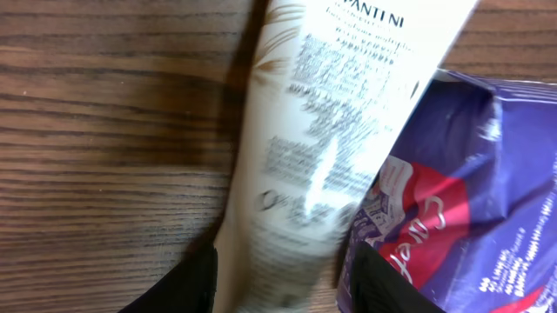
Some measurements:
<question>If the image is covered over from the bottom upward, is the tube hidden before the purple pack?</question>
<answer>no</answer>
<question>Looking at a transparency of this image from its reverse side, is the purple pack to the left or right?</question>
<answer>left</answer>
<question>Turning the camera which way, left or right, would fail to move the purple pack toward the centre of the frame?</question>
<answer>left</answer>
<question>If this photo were flipped upside down, would the purple pack appear above the tube?</question>
<answer>yes</answer>
